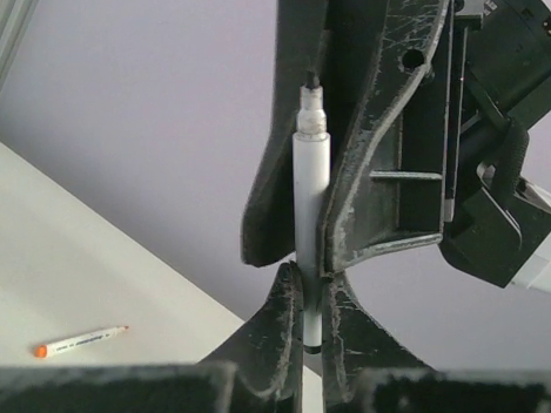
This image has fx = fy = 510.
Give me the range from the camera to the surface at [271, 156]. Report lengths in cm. 14.1cm
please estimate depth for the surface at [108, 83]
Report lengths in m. 0.768m
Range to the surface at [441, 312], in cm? 75.1cm
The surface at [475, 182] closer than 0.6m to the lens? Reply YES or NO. YES
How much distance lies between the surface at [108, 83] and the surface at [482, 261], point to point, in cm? 64.5cm
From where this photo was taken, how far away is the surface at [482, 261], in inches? 10.9in
